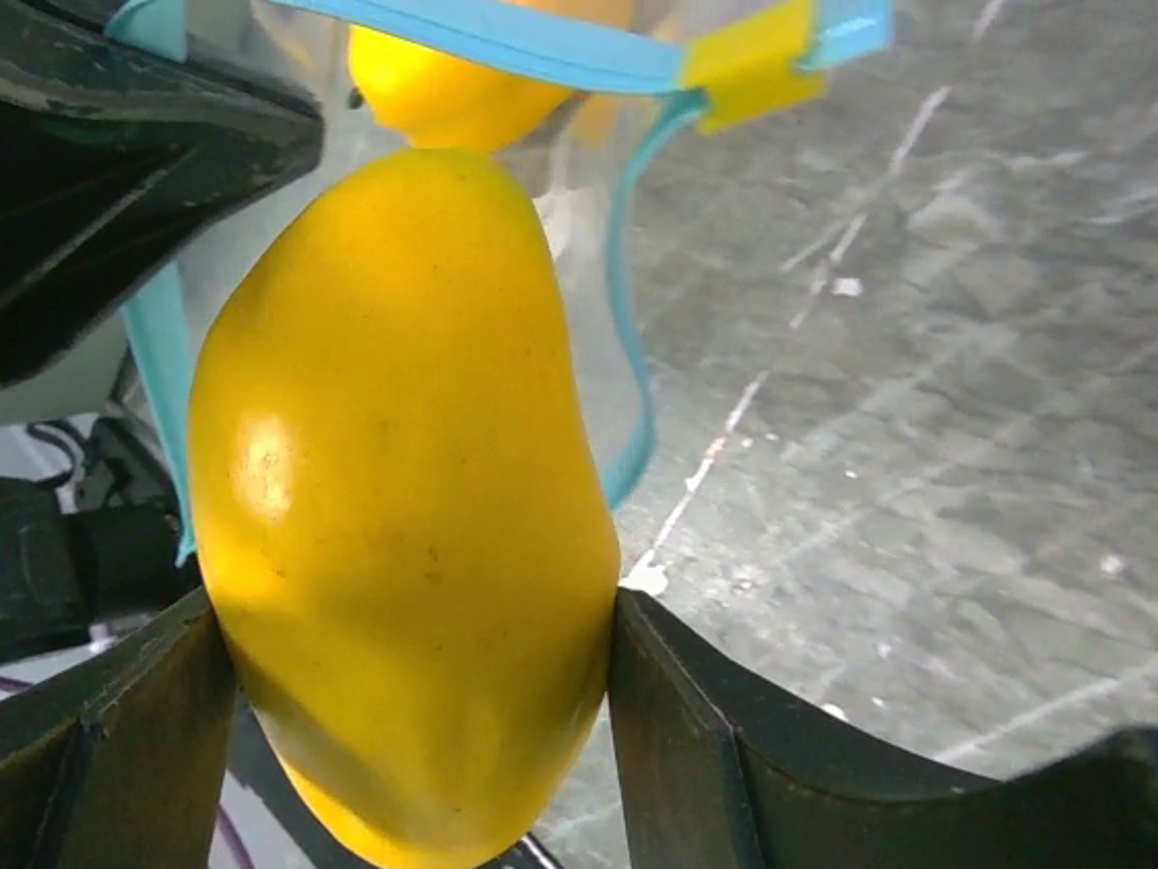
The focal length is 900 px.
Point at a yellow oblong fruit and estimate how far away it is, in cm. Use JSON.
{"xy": [403, 527], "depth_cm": 10.7}
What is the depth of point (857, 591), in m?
0.295
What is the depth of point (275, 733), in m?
0.131
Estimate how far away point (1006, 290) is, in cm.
26.1
